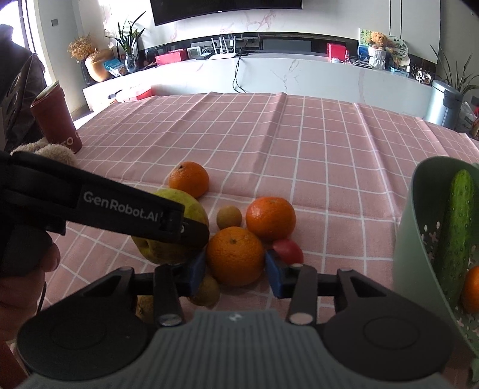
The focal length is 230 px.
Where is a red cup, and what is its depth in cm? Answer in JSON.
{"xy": [52, 115], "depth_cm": 30.8}
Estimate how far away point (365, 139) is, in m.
0.302
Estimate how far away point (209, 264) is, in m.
0.133
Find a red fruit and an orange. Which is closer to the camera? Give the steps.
Red fruit: at (290, 253), depth ≈ 16.0 cm
Orange: at (235, 253), depth ≈ 12.7 cm
Compare the depths: 12.7 < 16.0
Answer: orange
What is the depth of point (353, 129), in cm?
32.8
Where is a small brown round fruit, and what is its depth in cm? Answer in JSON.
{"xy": [228, 216], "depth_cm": 20.0}
